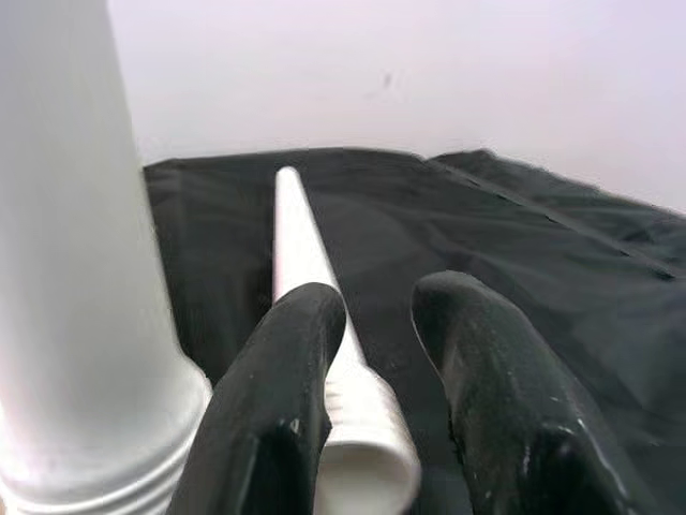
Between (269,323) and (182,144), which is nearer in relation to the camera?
(269,323)

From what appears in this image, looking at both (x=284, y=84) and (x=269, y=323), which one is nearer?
(x=269, y=323)

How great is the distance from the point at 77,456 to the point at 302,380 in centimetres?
6.6

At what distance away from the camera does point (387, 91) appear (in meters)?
0.465

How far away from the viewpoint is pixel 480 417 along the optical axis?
6.5cm

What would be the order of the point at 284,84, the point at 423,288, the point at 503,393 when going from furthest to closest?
1. the point at 284,84
2. the point at 423,288
3. the point at 503,393

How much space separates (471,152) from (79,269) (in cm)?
51.0

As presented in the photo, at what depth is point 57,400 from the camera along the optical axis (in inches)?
3.60

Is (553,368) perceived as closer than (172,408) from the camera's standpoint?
Yes

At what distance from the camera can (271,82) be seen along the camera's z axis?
1.422 ft

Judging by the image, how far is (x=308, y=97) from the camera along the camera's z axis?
0.449 m

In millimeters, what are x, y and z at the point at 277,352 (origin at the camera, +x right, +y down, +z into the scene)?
(-10, 15, 66)

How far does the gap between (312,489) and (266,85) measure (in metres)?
0.429

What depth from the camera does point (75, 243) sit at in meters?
0.085

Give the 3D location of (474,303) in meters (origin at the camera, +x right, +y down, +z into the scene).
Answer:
(0.024, 0.009, 0.078)

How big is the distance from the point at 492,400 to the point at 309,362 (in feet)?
0.090

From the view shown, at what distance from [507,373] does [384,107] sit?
444 millimetres

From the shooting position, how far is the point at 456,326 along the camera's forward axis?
78 millimetres

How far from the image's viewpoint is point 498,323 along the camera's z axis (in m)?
0.071

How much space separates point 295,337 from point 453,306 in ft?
0.103

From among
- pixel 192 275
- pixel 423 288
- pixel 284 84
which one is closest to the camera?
pixel 423 288

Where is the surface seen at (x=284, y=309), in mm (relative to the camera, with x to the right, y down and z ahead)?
(-11, 11, 79)

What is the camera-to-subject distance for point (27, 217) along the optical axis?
79mm
